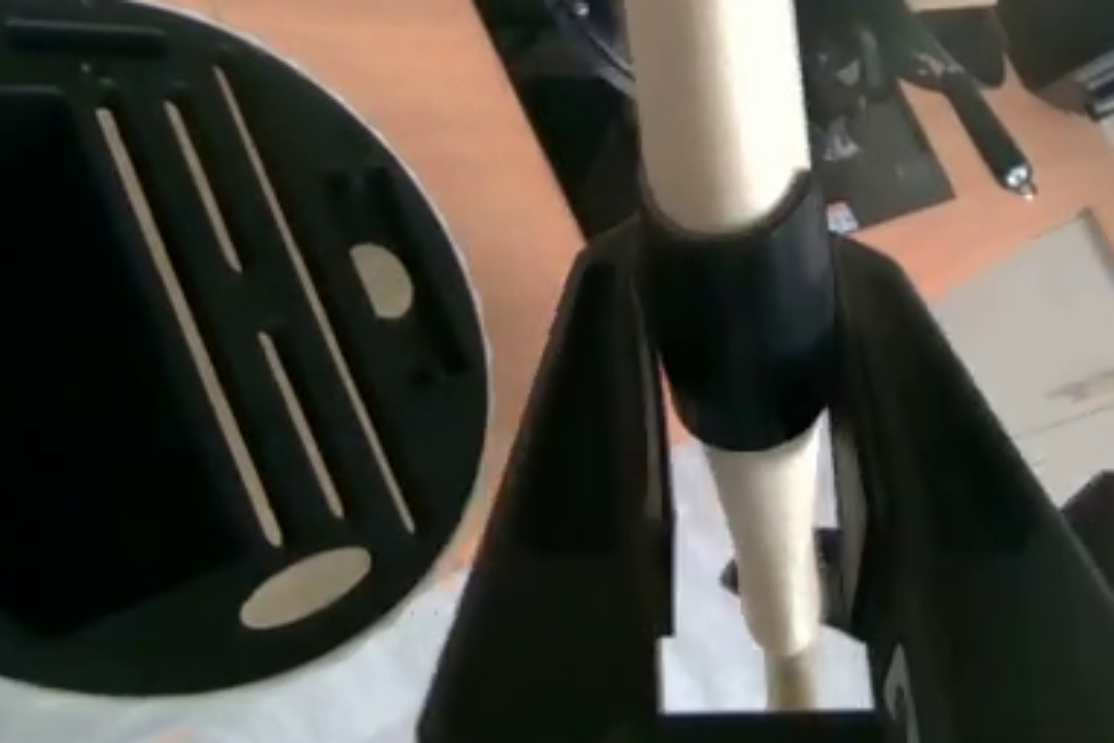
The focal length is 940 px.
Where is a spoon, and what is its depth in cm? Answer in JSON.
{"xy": [307, 595], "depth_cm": 16.5}
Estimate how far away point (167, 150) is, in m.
0.175
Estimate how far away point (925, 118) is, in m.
1.092
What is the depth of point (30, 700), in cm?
12.9
